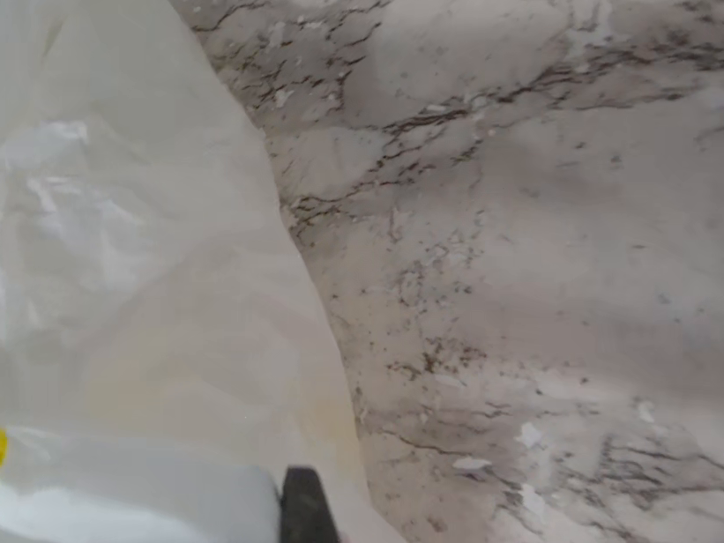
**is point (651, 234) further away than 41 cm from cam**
No.

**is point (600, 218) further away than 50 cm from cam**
No.

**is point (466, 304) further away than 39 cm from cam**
No.

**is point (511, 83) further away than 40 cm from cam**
No.

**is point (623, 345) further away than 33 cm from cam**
No.

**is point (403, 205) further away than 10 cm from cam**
Yes.

